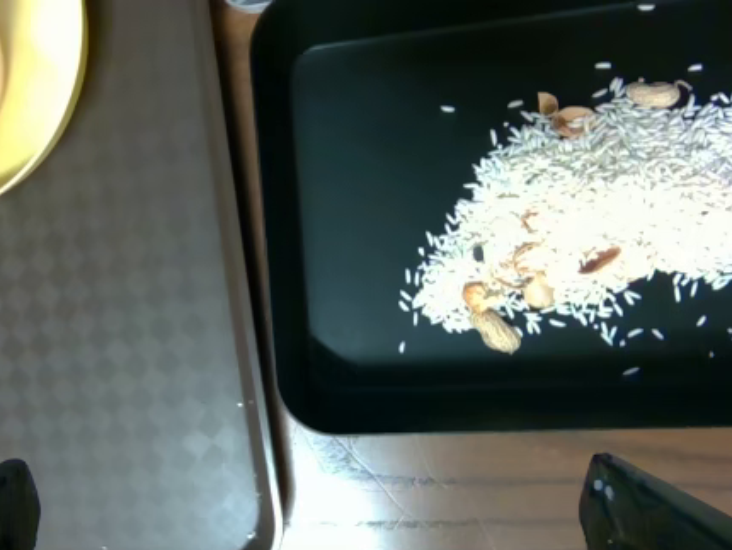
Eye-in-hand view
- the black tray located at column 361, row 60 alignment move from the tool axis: Right by 2.8cm, then up by 6.8cm
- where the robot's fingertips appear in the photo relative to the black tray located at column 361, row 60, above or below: Below
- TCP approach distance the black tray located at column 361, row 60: 21.1cm
